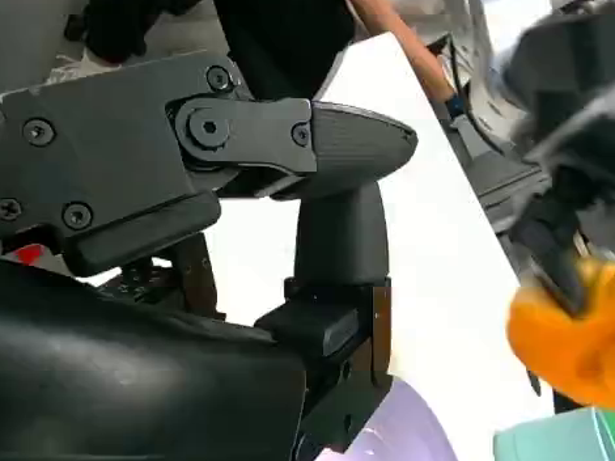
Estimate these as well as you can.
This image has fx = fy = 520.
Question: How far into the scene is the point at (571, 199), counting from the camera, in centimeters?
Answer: approx. 25.3 cm

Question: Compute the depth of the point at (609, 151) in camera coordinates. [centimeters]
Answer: approx. 23.8 cm

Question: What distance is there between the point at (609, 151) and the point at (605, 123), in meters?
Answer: approx. 0.014 m

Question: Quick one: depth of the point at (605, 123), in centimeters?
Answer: approx. 24.3 cm

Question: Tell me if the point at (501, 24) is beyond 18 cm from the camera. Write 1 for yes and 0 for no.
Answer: 1

